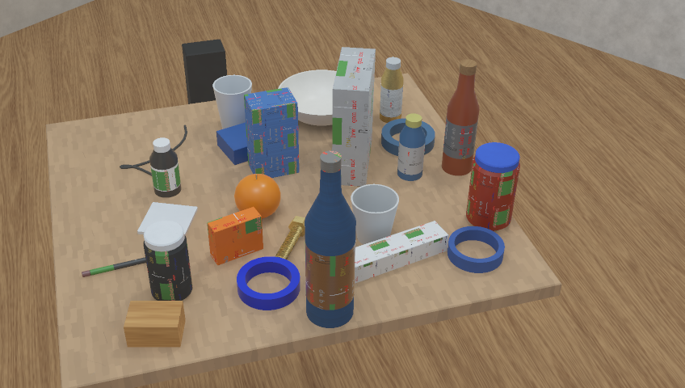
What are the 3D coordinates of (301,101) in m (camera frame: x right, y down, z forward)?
(-0.089, -0.201, 1.884)

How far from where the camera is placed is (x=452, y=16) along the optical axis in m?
4.300

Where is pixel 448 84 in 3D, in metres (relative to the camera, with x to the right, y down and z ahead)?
(0.462, -0.476, 3.767)

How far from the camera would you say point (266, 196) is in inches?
60.22

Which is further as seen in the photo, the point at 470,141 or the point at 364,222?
the point at 470,141

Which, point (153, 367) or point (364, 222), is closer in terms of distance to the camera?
point (153, 367)

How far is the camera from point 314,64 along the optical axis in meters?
3.895

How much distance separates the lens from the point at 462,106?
160.1cm

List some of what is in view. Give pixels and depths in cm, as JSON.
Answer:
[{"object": "bottle", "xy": [461, 123], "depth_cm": 161.6}]

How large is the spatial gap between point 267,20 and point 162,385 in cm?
228.9

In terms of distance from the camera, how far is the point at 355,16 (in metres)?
4.286

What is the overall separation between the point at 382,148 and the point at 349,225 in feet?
1.731

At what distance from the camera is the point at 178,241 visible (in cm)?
133.3

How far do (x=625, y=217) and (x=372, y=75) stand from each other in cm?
173.1

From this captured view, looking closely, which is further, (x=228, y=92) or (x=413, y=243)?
(x=228, y=92)

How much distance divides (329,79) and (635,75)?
7.790ft

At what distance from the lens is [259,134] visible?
5.270ft

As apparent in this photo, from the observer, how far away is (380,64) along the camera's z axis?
3.903 m
